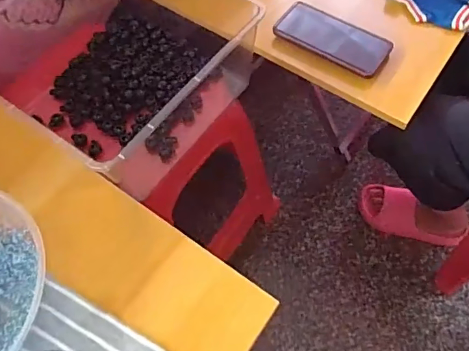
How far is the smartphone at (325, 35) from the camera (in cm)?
66.7
